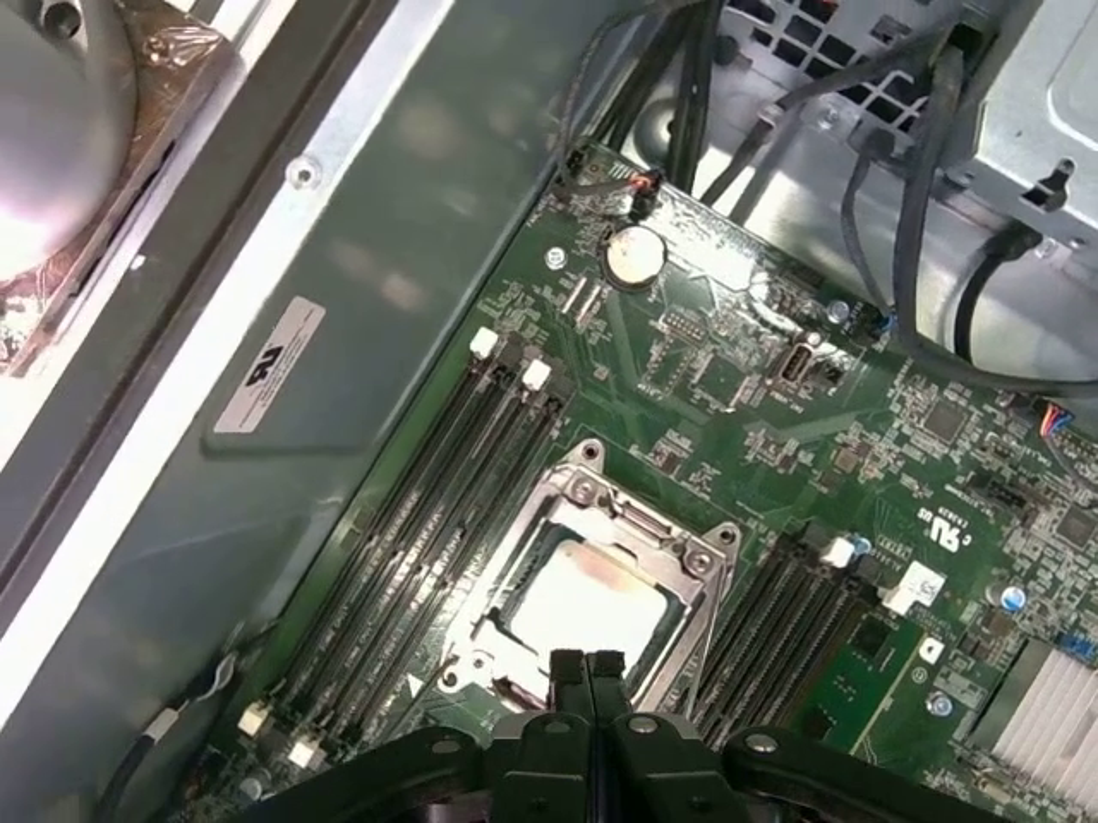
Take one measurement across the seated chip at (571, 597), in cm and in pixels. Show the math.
Actual size ~ 7.6 cm
Endpoints: (494, 551), (683, 664)
Size in pixels = sqrt((683 - 494)**2 + (664 - 551)**2) = 220 px
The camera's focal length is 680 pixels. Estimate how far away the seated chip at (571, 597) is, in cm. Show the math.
Depth = focal length * actual size / size in pixels = 680 * 7.6 / 220 = 23.5 cm
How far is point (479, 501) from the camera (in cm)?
23.8
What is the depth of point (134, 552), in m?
0.124
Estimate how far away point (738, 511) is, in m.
0.237
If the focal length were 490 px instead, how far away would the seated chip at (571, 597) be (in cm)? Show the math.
Depth = focal length * actual size / size in pixels = 490 * 7.6 / 220 = 16.9 cm
